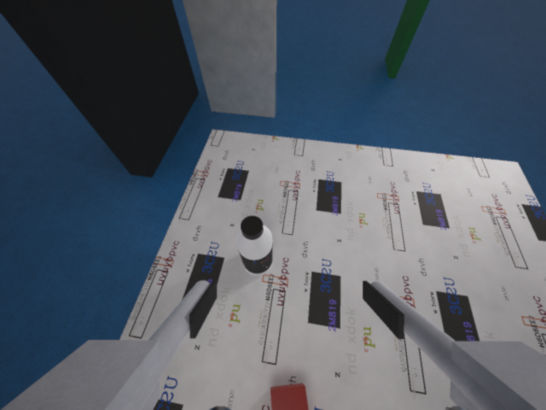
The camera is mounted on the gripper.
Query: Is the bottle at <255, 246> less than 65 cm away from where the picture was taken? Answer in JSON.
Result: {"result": true}
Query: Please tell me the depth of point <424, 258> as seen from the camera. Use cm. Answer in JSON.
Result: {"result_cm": 43.3}
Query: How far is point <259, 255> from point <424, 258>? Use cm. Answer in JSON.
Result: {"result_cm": 31.5}
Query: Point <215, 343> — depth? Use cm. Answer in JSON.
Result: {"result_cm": 36.2}
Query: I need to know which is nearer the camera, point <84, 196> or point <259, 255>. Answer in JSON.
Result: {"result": "point <259, 255>"}
